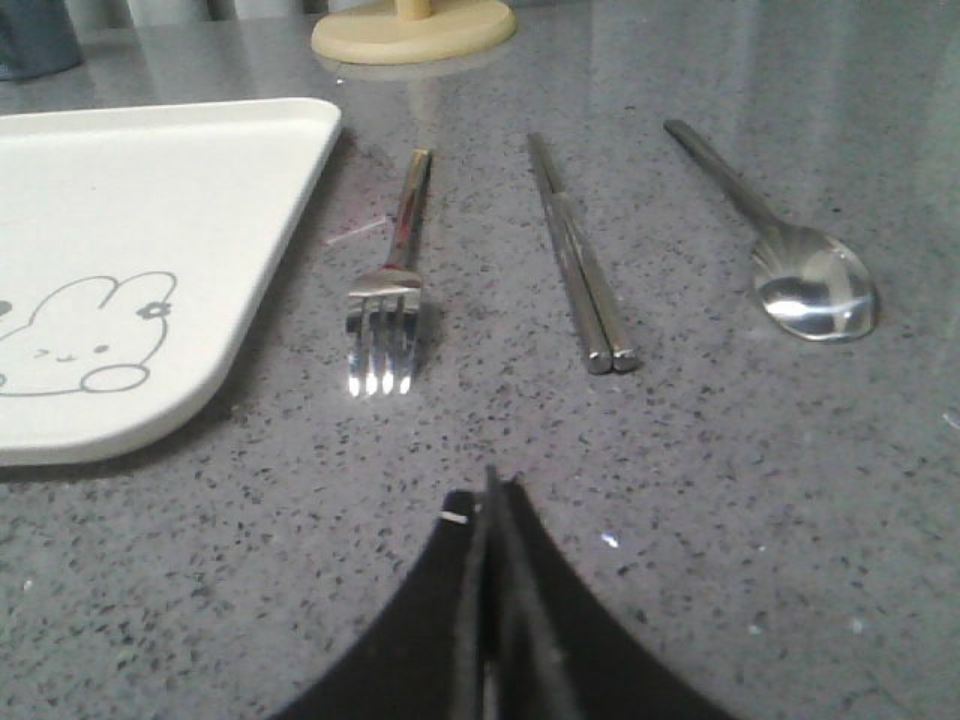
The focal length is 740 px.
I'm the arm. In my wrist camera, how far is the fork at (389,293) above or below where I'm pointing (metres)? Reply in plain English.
In the gripper's frame, the fork at (389,293) sits relative to its pointing line, up or down, at 0.004 m up.
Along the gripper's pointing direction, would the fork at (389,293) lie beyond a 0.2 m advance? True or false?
false
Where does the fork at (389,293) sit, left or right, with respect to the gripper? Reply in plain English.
The side of the gripper that the fork at (389,293) is on is the left.
